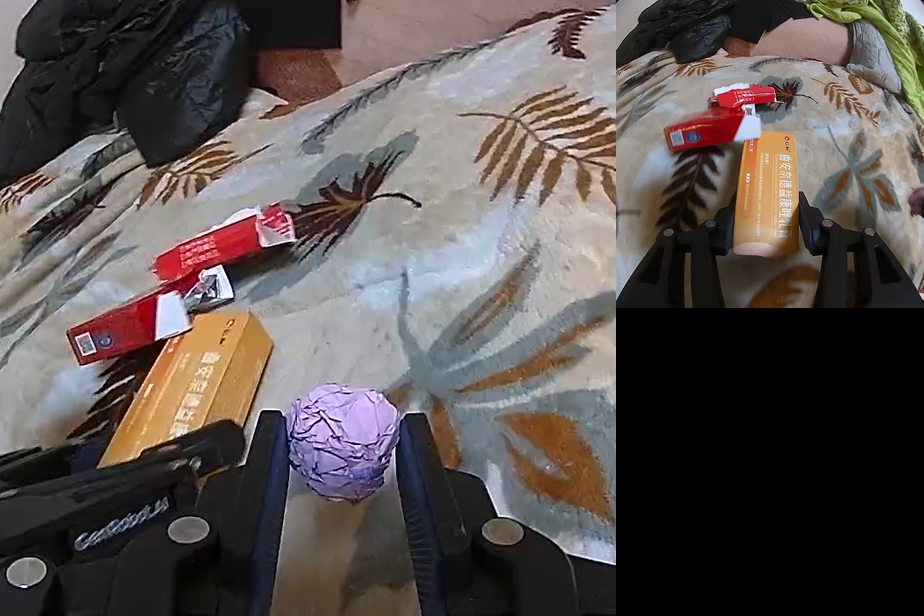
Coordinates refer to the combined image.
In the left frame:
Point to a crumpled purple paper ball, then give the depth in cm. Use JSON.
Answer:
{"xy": [345, 444], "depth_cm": 11.3}

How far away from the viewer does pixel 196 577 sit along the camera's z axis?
0.072 m

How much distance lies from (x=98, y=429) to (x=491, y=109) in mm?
332

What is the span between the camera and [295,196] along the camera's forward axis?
379 millimetres

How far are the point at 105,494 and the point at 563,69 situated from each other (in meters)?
0.399

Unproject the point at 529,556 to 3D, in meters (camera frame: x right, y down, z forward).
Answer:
(0.032, 0.036, 0.068)

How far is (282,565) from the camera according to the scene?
0.617ft

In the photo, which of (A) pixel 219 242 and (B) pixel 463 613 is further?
(A) pixel 219 242

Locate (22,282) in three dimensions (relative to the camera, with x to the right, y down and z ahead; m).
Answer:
(-0.290, -0.023, 0.492)

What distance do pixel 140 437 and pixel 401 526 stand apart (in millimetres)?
120

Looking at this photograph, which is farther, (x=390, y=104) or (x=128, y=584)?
(x=390, y=104)

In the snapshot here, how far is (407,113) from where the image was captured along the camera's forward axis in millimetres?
390

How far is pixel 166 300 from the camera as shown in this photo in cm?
28.0

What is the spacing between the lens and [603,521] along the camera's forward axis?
144mm

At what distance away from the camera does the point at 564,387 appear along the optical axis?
184 mm

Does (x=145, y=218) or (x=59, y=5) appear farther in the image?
(x=59, y=5)

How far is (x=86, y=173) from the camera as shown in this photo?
1.895ft

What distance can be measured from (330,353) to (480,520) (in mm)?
175
